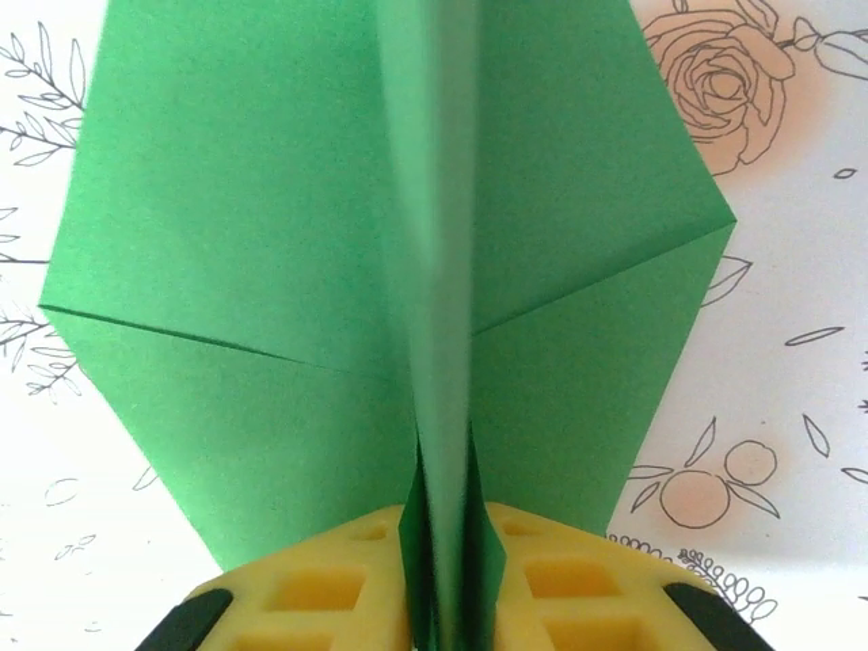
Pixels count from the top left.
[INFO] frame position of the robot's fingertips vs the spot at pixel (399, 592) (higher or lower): higher
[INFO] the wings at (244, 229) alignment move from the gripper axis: 3 centimeters left, then 5 centimeters up
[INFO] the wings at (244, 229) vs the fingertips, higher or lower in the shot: higher
